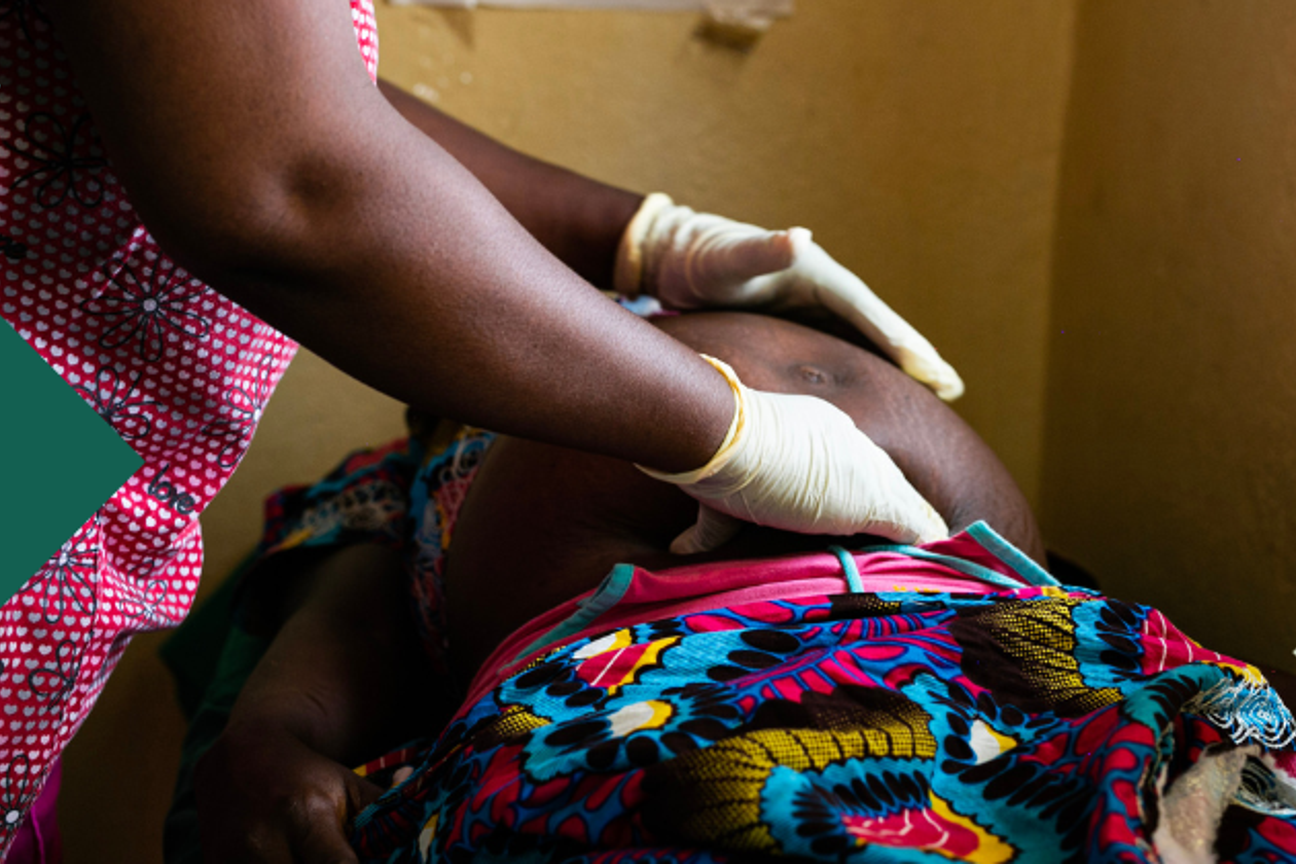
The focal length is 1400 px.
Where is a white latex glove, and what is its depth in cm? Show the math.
Pixel: (762, 280)
Edges: (626, 231), (959, 379)
Size in the image = sqrt((959 - 626)**2 + (379 - 231)**2) = 364 px
Physical size ~ 20.5 cm
Depth = focal length * physical size / size in the image = 1400 * 20.5 / 364 = 78.8 cm
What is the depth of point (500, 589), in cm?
67.1
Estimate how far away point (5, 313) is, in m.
0.516
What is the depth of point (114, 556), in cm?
56.7
